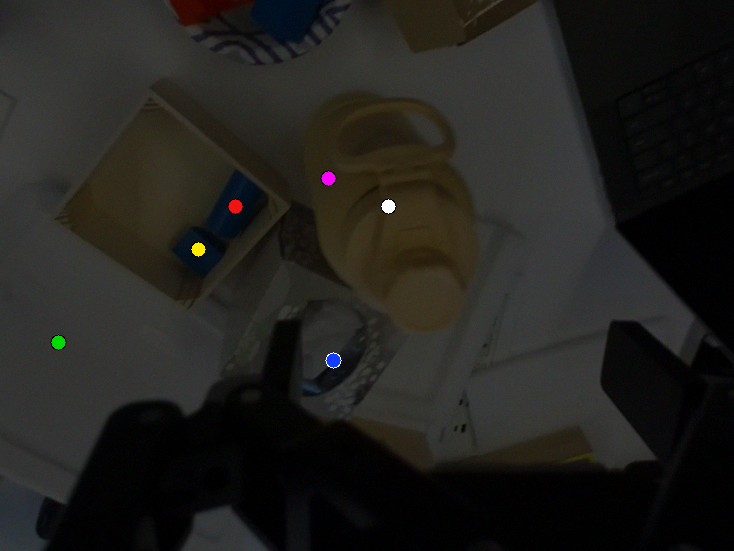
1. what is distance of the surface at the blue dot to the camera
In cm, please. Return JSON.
{"value_cm": 41.8}
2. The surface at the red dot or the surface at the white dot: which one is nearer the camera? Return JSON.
{"value": "surface at the white dot"}
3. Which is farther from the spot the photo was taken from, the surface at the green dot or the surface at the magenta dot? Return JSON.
{"value": "surface at the green dot"}
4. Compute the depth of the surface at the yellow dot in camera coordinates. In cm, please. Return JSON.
{"value_cm": 49.2}
